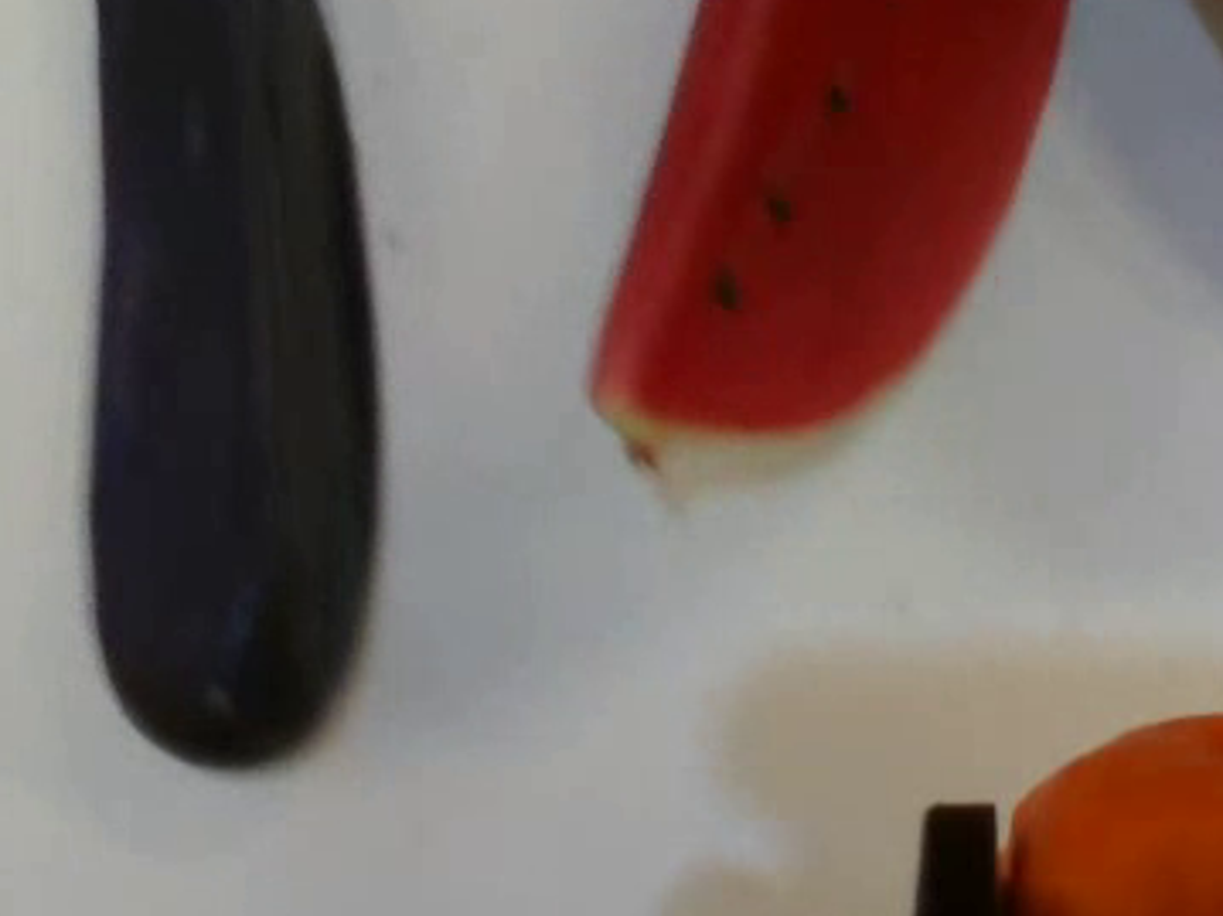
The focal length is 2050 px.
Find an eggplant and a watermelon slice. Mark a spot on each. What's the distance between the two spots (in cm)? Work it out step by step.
Eggplant: pixel (240, 359), depth ≈ 34.0 cm
Watermelon slice: pixel (880, 18), depth ≈ 29.6 cm
Difference across the image ≈ 11.4 cm
Depth difference = 34.0 − 29.6 = 4.4 cm
Straight-line distance = √(difference across the image² + depth difference²) = √(11.4² + 4.4²) = 12.2 cm
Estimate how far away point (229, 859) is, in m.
0.368
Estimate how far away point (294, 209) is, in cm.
35.1
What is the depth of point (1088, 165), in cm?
34.3
